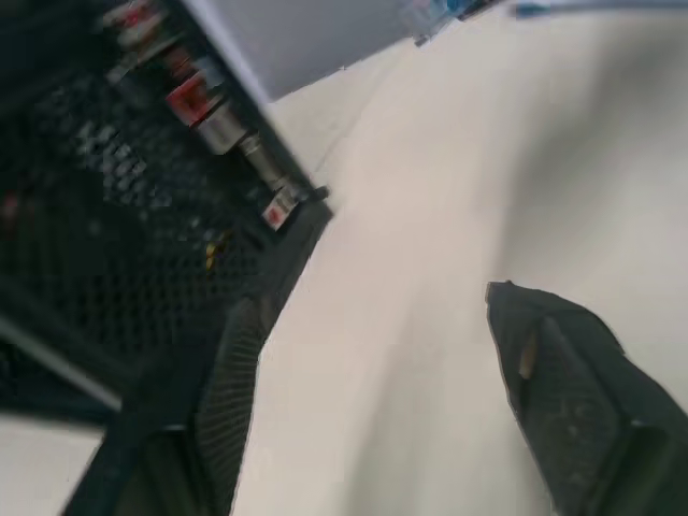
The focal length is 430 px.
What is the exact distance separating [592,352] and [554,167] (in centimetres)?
18.3

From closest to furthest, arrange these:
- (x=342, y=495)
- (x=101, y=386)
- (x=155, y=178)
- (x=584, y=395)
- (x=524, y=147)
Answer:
(x=584, y=395) → (x=342, y=495) → (x=101, y=386) → (x=155, y=178) → (x=524, y=147)

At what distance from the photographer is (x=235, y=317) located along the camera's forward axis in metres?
0.079

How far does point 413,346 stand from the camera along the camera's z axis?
182mm

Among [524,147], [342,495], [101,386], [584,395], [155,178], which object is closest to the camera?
[584,395]

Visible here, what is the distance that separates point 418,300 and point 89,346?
0.142 meters

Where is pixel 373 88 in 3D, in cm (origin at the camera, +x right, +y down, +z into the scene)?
(3.3, -19.3, 47.6)

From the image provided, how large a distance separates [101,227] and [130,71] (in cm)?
7.9

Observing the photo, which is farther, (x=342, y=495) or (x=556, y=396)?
(x=342, y=495)

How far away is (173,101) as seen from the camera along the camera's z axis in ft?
0.714

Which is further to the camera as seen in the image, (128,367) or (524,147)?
(524,147)

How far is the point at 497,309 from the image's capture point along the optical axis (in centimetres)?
9.4

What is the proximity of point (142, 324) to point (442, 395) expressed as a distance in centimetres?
13.1

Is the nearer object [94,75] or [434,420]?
[434,420]

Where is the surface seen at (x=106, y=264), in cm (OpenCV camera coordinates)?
(-10.0, 0.2, 17.8)

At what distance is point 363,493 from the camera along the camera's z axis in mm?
145

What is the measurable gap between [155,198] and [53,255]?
53mm

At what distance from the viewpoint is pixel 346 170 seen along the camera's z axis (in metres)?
0.355

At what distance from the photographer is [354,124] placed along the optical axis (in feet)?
1.395

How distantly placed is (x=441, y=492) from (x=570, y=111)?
226 millimetres

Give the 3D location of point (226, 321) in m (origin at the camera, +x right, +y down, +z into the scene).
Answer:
(-0.021, 0.011, 0.076)

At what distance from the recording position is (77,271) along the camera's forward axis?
169mm

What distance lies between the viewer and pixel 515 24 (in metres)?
0.404
